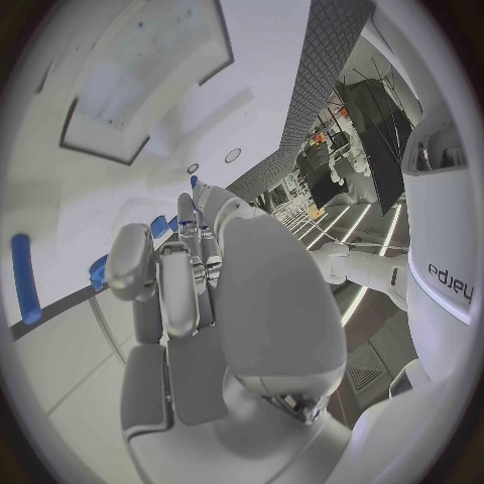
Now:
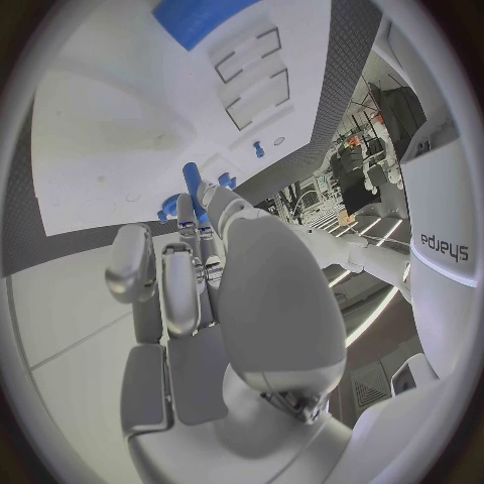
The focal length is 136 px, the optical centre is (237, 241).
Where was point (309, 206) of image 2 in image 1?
[279, 206]
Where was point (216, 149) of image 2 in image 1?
[123, 198]
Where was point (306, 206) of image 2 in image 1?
[276, 206]
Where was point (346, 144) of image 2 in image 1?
[312, 142]
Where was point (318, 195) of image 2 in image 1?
[287, 194]
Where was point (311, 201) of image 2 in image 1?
[280, 201]
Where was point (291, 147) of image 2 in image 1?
[255, 159]
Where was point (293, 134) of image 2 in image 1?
[256, 141]
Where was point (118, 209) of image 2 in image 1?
[39, 296]
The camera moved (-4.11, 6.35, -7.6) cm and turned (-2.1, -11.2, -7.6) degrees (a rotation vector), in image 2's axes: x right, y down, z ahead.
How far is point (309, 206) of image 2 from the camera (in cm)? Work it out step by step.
In image 1: (279, 206)
Lens distortion: too large to triangulate
Estimated depth ≈ 238.1 cm
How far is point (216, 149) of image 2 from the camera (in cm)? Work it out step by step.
In image 1: (123, 198)
Lens distortion: too large to triangulate
Estimated depth ≈ 18.0 cm
